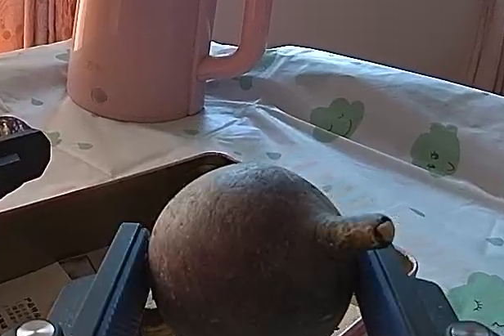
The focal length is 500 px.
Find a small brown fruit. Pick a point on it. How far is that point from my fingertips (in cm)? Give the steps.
Where the fingertips would meet: pixel (251, 243), depth ≈ 12.9 cm
Small brown fruit: pixel (253, 256), depth ≈ 9.5 cm
Ahead = object depth - fingertip depth = 9.5 - 12.9 = -3.4 cm
Right of the fingertips ≈ 0.0 cm
Down from the fingertips ≈ -0.7 cm
Total distance = √(ahead² + right² + down²) = √((-3.4)² + 0.0² + (-0.7)²) = 3.5 cm
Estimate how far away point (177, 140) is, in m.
0.421
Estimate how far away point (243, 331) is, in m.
0.094
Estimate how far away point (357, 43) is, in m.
1.750
